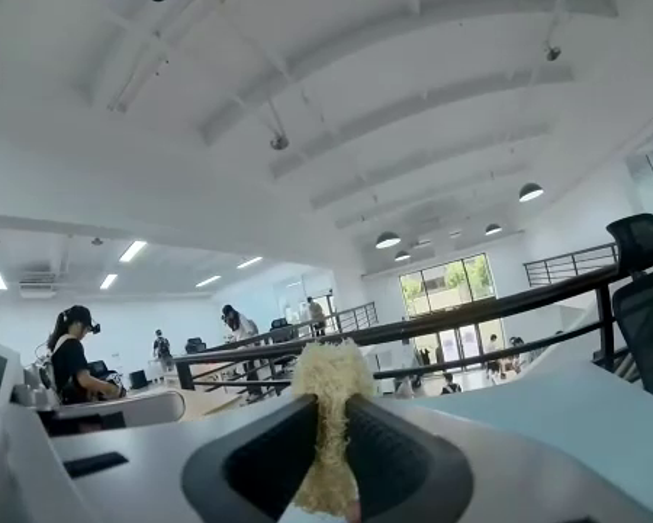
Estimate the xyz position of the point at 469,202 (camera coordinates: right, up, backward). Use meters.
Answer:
(4.119, 1.786, -5.607)

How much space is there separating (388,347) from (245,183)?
6140mm

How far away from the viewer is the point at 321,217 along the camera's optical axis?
5.637 meters

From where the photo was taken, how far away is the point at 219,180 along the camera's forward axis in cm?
283.2

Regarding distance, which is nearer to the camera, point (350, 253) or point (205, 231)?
point (205, 231)

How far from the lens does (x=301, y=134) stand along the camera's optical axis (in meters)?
3.141

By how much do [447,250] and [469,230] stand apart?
0.927 meters

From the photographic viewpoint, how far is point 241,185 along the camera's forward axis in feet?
10.690

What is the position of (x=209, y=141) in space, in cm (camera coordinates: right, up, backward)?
(-153.5, 160.8, -255.1)

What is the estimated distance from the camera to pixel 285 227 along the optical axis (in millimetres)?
4148

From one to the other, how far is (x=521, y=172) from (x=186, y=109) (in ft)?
23.099

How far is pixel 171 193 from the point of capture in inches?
81.61

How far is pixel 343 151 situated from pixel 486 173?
12.262ft

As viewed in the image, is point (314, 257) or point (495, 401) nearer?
point (495, 401)

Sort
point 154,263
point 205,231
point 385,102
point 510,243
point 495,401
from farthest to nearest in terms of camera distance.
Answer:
point 510,243, point 154,263, point 385,102, point 205,231, point 495,401

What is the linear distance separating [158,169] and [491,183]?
683.0cm

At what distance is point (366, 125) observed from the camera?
3.139 meters

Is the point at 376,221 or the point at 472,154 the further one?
the point at 376,221

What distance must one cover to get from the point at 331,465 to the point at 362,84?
11.346ft

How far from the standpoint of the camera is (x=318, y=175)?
4.185 metres

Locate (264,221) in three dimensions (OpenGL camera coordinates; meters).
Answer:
(-1.043, 0.685, -3.635)

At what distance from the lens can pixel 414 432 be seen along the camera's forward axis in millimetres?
56

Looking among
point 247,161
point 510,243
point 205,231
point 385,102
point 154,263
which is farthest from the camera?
point 510,243
